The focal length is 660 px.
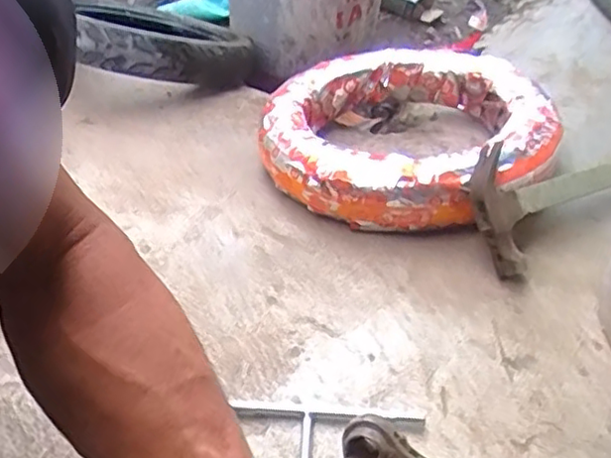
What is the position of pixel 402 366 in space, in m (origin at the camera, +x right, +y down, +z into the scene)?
(0.084, 0.120, 0.596)

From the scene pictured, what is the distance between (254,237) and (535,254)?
295 millimetres

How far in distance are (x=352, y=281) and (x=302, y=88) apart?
0.321 m

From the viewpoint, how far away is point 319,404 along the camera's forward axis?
566 millimetres

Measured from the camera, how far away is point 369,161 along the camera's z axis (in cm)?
70.6

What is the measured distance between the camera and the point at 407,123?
1.032 meters

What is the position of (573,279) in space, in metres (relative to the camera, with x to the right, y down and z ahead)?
(0.266, 0.049, 0.690)

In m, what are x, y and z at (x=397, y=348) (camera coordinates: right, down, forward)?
(0.081, 0.107, 0.610)

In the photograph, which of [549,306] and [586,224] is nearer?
[549,306]

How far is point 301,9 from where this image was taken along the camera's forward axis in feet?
3.510

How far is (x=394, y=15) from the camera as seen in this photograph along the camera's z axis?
1.571 metres

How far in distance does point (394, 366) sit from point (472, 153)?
0.828 ft

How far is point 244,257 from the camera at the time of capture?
2.324 feet

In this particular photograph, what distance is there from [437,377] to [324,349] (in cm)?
10.0

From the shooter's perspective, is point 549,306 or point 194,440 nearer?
point 194,440

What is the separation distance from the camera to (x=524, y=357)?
61.0cm

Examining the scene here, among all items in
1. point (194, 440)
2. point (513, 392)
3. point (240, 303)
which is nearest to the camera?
point (194, 440)

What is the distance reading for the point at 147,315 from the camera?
1.112ft

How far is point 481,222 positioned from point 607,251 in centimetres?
14.4

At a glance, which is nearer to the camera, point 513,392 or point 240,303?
point 513,392

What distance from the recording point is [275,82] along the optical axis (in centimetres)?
115.7

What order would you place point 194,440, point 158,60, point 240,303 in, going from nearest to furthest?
point 194,440
point 240,303
point 158,60

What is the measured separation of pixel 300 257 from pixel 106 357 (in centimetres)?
39.5
